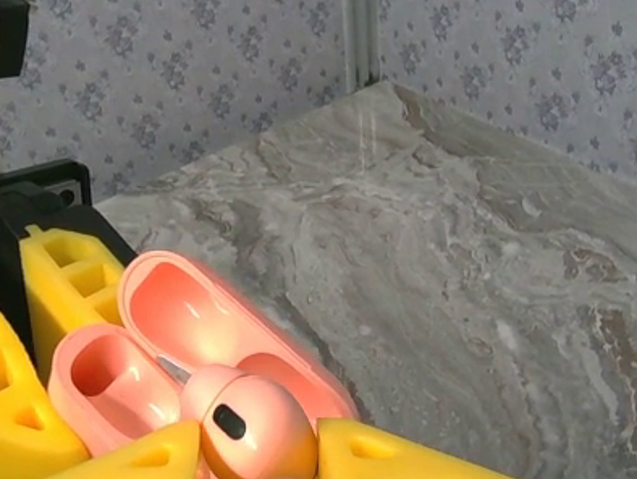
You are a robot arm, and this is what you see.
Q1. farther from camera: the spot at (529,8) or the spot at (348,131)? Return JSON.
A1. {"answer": "spot at (348,131)"}

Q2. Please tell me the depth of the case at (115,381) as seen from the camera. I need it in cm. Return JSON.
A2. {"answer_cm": 13}

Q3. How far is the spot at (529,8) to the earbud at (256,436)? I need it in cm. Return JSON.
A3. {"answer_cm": 73}

